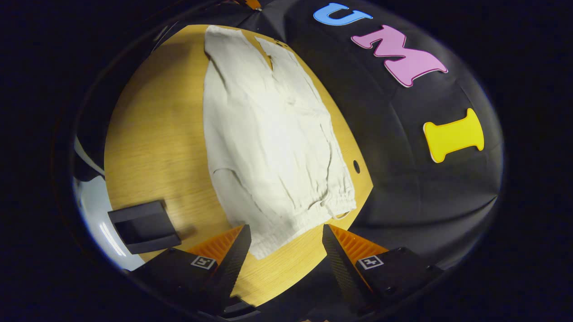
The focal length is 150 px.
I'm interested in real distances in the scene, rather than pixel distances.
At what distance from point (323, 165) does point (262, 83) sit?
0.895 ft

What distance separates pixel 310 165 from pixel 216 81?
0.275 meters

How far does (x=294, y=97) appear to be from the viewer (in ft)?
1.230

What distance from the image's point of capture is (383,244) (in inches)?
14.49

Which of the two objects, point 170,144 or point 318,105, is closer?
point 170,144

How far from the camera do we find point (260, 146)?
0.751ft

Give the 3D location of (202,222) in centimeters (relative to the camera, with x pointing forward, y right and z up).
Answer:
(14.1, -10.4, -8.6)

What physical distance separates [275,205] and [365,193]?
17.17 inches

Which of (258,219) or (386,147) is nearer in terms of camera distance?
(258,219)

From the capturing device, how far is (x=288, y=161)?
0.860ft

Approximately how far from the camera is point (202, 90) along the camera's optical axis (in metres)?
0.196

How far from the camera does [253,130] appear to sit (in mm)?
231

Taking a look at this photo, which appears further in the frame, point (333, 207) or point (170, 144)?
point (333, 207)

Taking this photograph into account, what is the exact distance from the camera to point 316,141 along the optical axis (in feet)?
1.165

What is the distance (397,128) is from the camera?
0.414m

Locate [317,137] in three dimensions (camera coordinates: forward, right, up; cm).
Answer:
(36.8, 8.2, 7.0)

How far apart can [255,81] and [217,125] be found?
18.7 cm

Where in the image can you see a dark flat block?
[144,226]
